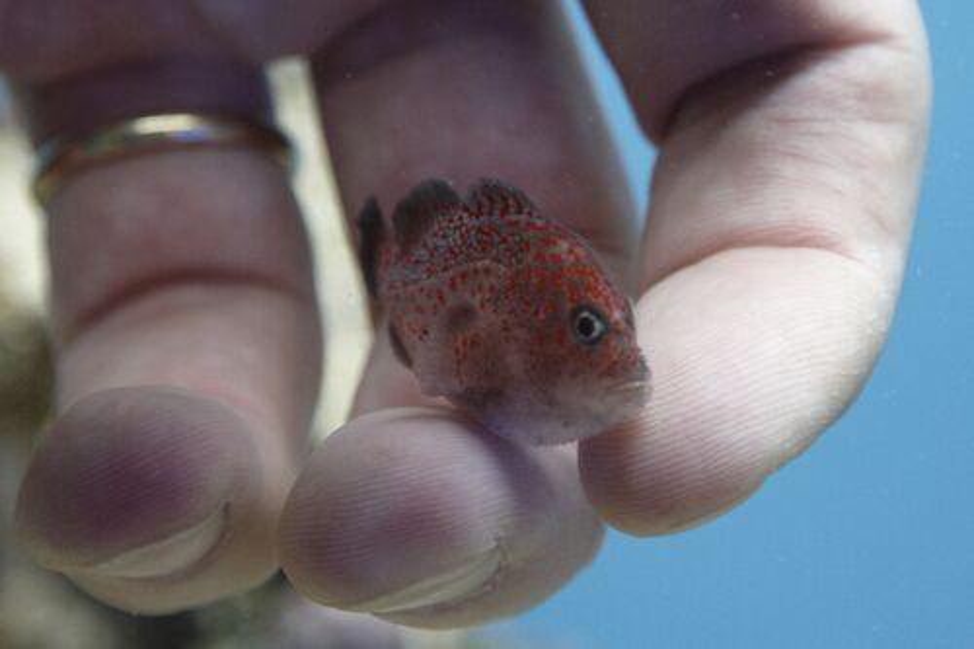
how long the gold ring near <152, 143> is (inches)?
around 0.9 inches
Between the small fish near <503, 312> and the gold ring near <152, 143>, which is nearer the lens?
the small fish
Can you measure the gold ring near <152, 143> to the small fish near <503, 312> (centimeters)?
around 5.9 centimeters
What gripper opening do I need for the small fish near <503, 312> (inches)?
around 0.5 inches
